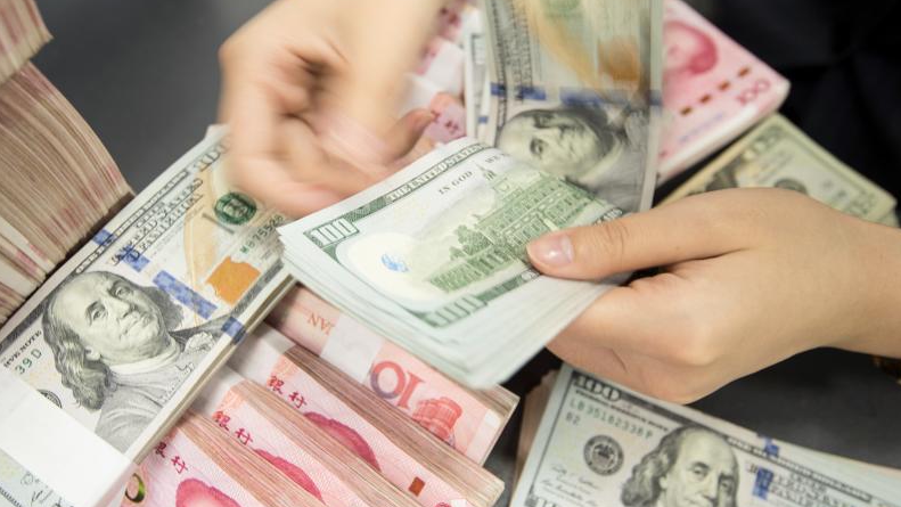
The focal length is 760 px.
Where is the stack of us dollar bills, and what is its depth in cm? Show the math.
Pixel: (450, 259)
Edge pixels: (286, 252), (607, 283)
Apparent size = √((607 - 286)² + (283 - 252)²) = 322 px
Real size ≈ 11.1 cm
Distance = focal length × real size / apparent size = 760 × 11.1 / 322 = 26.2 cm
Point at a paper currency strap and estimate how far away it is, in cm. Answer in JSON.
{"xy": [38, 433], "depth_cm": 27.0}
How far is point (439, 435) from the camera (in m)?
0.301
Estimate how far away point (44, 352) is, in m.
0.280
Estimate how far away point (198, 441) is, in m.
0.287
